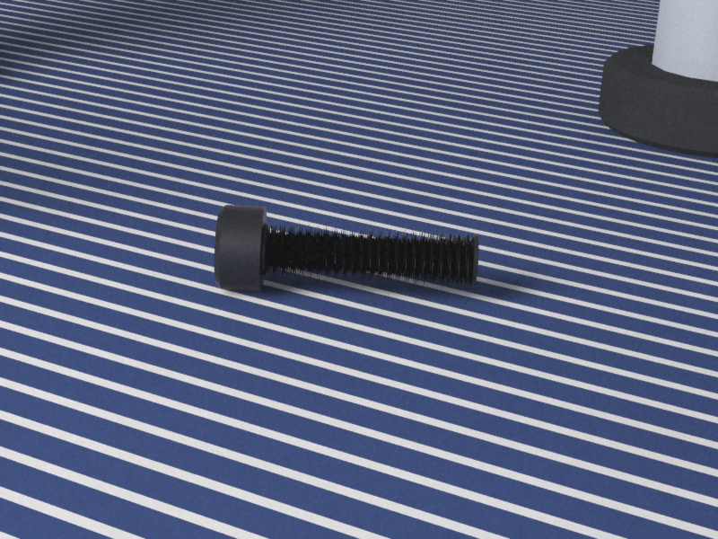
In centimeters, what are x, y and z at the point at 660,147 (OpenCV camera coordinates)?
(15.7, -6.3, 69.2)

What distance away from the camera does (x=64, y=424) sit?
0.39m

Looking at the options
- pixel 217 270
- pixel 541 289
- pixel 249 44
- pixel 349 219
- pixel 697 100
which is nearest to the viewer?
pixel 217 270

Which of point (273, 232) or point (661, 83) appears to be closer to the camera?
point (273, 232)

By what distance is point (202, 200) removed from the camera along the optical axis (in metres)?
0.58

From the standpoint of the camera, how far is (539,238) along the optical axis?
557 mm

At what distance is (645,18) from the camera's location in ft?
3.40

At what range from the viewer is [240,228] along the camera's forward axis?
472 millimetres

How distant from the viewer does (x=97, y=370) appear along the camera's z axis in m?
0.42

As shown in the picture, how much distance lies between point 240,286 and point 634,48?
36.8 centimetres

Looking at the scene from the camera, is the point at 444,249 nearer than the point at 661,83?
Yes

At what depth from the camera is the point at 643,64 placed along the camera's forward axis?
0.72 meters

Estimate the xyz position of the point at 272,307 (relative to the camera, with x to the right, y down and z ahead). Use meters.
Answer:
(-0.031, 0.014, 0.475)

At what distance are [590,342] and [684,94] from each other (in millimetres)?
256

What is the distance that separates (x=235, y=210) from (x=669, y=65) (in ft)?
1.05

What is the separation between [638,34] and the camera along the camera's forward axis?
97.4 cm

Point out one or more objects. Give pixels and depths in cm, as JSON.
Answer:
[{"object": "bolt", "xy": [267, 251], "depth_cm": 47.9}]

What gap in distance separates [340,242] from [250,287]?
3.6 cm
